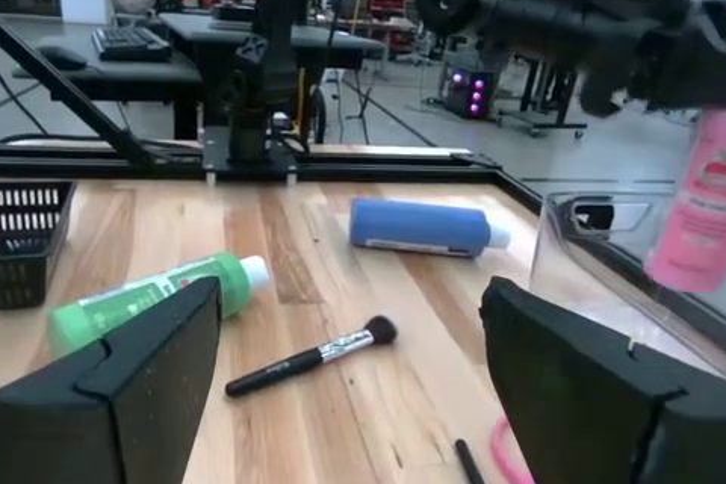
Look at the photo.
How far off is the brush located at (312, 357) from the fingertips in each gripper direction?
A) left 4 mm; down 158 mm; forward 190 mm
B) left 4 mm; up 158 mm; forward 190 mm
A
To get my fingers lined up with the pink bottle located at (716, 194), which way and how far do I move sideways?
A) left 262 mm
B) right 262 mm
B
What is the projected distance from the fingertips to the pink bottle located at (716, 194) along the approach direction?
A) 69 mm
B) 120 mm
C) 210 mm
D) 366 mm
C
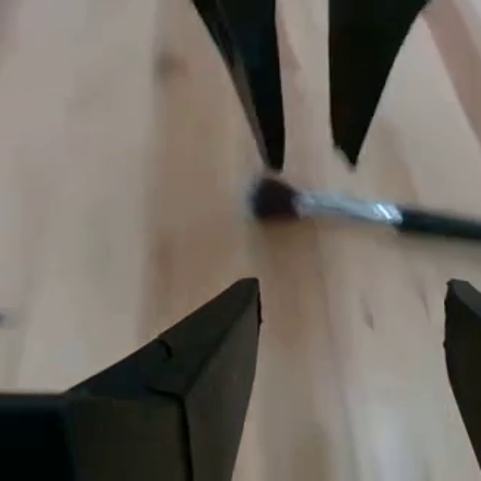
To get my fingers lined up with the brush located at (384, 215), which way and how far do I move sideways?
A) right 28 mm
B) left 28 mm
A
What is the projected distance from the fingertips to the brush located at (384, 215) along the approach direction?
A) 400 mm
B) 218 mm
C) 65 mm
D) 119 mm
D
